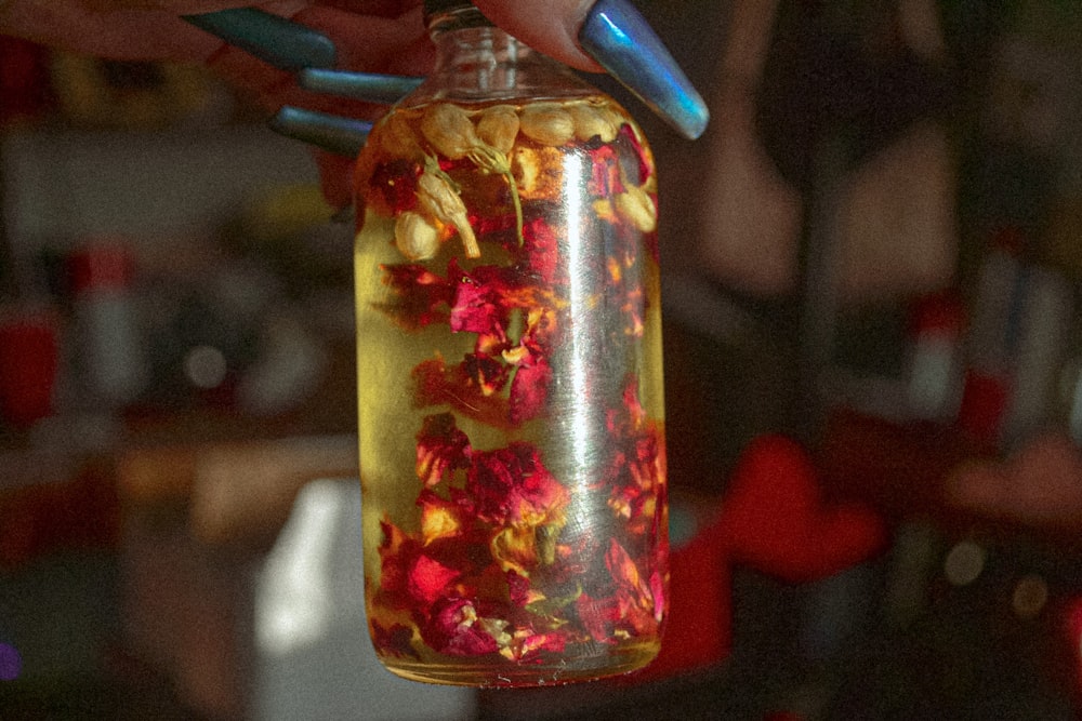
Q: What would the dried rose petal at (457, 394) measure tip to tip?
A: 1.7 cm
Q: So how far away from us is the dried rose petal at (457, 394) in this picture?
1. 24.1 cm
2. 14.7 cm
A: 1. 24.1 cm
